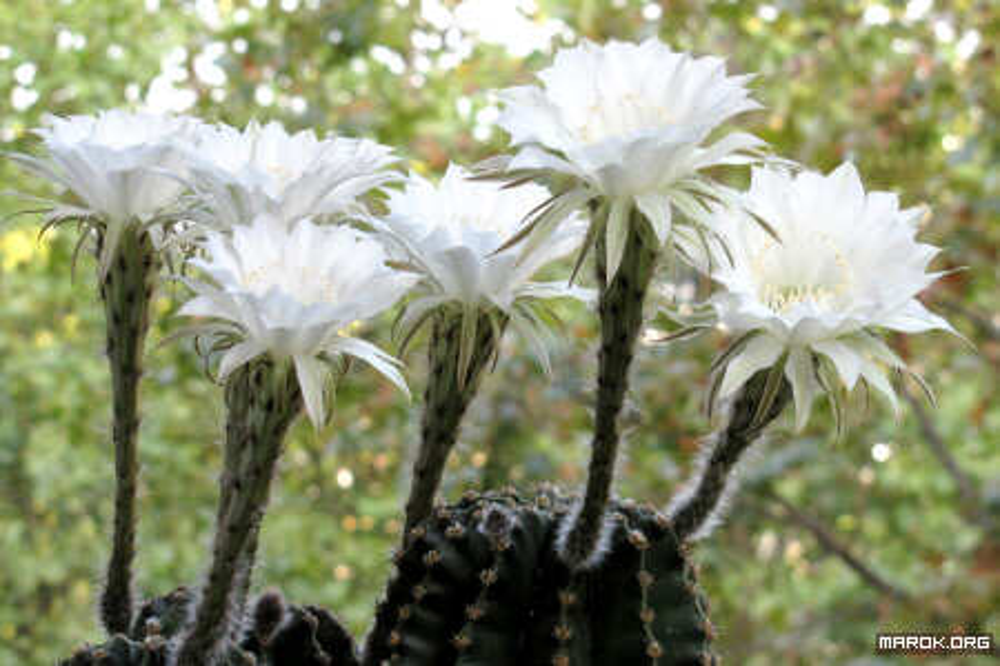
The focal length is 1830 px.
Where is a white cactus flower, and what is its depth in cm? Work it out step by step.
Position in the image: (816, 280)
Edge pixels: (716, 207), (903, 362)
Apparent size = sqrt((903 - 716)^2 + (362 - 207)^2) = 243 px
Physical size ≈ 9.1 cm
Depth = focal length * physical size / apparent size = 1830 * 9.1 / 243 = 68.5 cm
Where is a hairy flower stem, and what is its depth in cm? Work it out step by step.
Position in the image: (125, 407)
Edge pixels: (112, 633), (130, 225)
Apparent size = sqrt((130 - 112)^2 + (633 - 225)^2) = 408 px
Physical size ≈ 16.3 cm
Depth = focal length * physical size / apparent size = 1830 * 16.3 / 408 = 73.1 cm
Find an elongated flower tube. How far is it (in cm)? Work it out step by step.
Position in the image: (627, 194)
Edge pixels: (587, 562), (641, 43)
Apparent size = sqrt((641 - 587)^2 + (562 - 43)^2) = 522 px
Physical size ≈ 18.5 cm
Depth = focal length * physical size / apparent size = 1830 * 18.5 / 522 = 64.9 cm
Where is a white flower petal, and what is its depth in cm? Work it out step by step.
Position in the image: (801, 382)
Edge pixels: (798, 347), (803, 427)
Apparent size = sqrt((803 - 798)^2 + (427 - 347)^2) = 80 px
Physical size ≈ 2.9 cm
Depth = focal length * physical size / apparent size = 1830 * 2.9 / 80 = 66.3 cm
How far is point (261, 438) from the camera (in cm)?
66.0
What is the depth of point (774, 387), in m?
0.671
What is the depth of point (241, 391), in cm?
66.7
